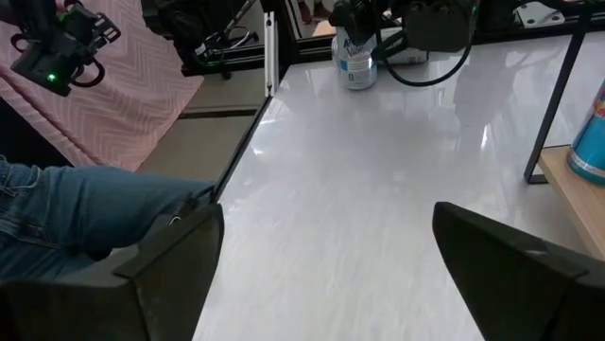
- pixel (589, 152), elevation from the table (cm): 7.3
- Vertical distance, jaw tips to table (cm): 20.1
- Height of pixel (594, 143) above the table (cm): 8.3
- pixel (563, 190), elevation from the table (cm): 4.5
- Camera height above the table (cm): 29.2
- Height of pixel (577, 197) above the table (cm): 4.5
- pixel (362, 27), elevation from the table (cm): 14.1
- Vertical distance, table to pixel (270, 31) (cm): 8.4
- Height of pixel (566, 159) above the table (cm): 4.7
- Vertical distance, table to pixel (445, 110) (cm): 0.0
